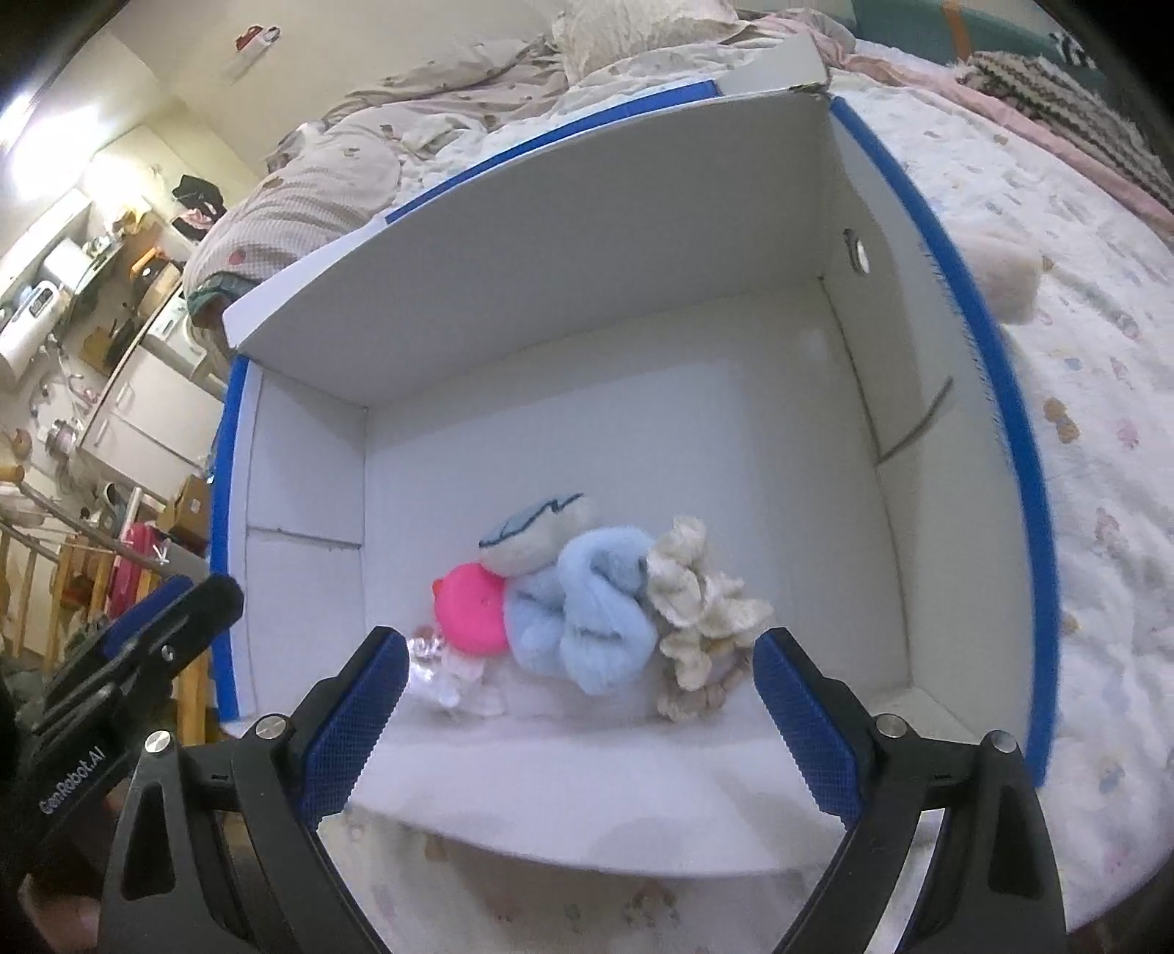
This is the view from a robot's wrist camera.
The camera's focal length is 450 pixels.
Q: With the gripper opened to 12 mm, will the grey-and-blue plush at (x=533, y=540) fit between the fingers? Write 1 for yes and 0 for no.
A: 0
Q: Let me check the distance from the pink toy at (x=474, y=610) to the light blue cloth at (x=599, y=613).
A: The pink toy at (x=474, y=610) and the light blue cloth at (x=599, y=613) sit about 82 mm from each other.
Q: How far back from the lens is the white box at (x=661, y=309)?
A: The distance between the camera and the white box at (x=661, y=309) comes out to 233 mm.
Q: Need to know the nearer one: the light blue cloth at (x=599, y=613) or the grey-and-blue plush at (x=533, y=540).
A: Of the light blue cloth at (x=599, y=613) and the grey-and-blue plush at (x=533, y=540), the camera is closer to the light blue cloth.
